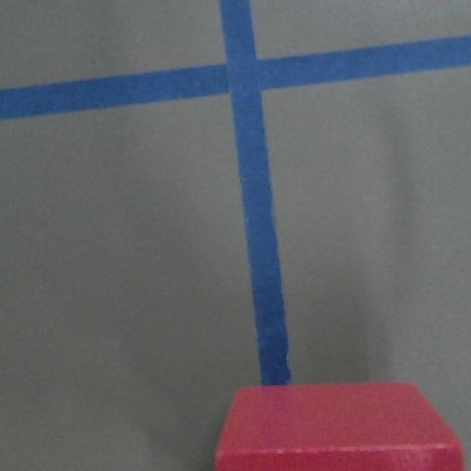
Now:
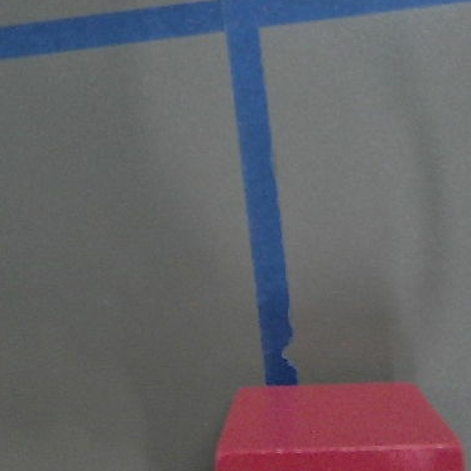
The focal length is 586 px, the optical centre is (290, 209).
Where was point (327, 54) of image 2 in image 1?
[325, 115]
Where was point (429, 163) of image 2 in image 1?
[419, 217]
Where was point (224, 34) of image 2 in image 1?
[228, 96]
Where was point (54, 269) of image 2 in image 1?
[68, 314]
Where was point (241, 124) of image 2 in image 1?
[244, 179]
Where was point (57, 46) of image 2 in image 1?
[73, 105]
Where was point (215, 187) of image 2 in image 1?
[219, 238]
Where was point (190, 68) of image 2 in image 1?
[196, 127]
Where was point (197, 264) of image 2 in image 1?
[202, 310]
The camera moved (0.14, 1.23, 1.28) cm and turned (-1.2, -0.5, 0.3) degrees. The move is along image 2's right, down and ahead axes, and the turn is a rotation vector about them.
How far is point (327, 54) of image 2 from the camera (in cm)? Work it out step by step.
Same point in image 1: (325, 115)
Lens distortion: small
With the camera's turn undone = (325, 115) rotated by (1.2, 0.5, -0.3) degrees = (330, 102)
Disparity in y = 102 - 54 = 48 px
Pixels from centre = 102 - 209 = -107 px
Depth = (focal length * move down - pixels from centre * move ahead) / disparity = (586 * 1.23 - (-107) * 1.28) / 48 = (720.78 - (-136.96)) / 48 = 857.74 / 48 = 17.9 cm
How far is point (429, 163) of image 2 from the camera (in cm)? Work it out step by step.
Same point in image 1: (419, 217)
Lens distortion: small
With the camera's turn undone = (419, 217) rotated by (1.2, 0.5, -0.3) degrees = (424, 204)
Disparity in y = 204 - 163 = 41 px
Pixels from centre = 204 - 209 = -5 px
Depth = (focal length * move down - pixels from centre * move ahead) / disparity = (586 * 1.23 - (-5) * 1.28) / 41 = (720.78 - (-6.4)) / 41 = 727.18 / 41 = 17.7 cm
